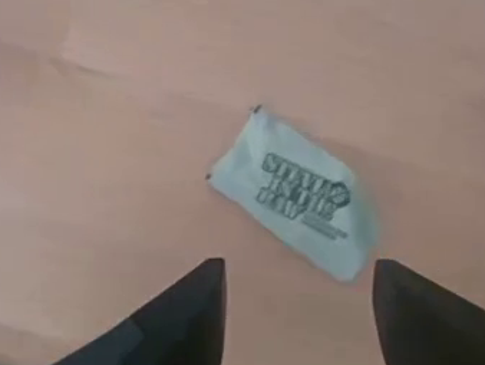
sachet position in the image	<297, 197>
